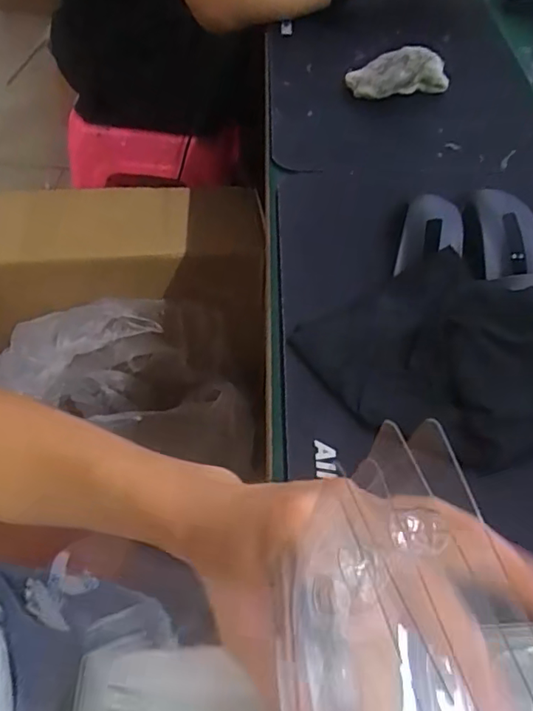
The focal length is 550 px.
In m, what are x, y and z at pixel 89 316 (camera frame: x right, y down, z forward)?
(-0.243, -0.053, 0.758)

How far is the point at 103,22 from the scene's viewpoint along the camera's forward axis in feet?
2.889

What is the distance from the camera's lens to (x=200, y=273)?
0.827m

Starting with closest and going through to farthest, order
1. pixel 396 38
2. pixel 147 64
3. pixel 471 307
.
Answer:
pixel 471 307 < pixel 396 38 < pixel 147 64

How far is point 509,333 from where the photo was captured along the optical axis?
0.390 meters

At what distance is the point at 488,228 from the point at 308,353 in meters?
0.188

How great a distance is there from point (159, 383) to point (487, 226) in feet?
1.955

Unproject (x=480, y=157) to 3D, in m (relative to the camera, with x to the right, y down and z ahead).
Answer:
(0.215, -0.199, 0.554)

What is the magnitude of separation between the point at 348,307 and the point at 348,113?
10.38 inches

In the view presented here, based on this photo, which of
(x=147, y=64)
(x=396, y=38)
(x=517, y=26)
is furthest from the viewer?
(x=147, y=64)

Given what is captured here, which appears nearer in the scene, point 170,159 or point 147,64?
point 147,64

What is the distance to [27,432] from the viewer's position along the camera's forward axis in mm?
318

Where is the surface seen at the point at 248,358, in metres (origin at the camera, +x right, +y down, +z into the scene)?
(-0.030, 0.006, 0.918)

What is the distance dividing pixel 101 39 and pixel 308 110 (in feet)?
1.714

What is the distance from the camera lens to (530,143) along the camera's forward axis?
1.807ft

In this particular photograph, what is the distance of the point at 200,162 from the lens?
1.072 m

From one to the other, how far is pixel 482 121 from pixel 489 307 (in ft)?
0.870

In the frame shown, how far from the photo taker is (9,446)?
313 millimetres

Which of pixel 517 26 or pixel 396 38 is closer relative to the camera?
pixel 396 38

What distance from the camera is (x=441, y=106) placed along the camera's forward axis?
0.609 metres

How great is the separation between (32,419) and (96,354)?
1.686 ft

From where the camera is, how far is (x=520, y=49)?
761mm

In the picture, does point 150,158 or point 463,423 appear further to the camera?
point 150,158
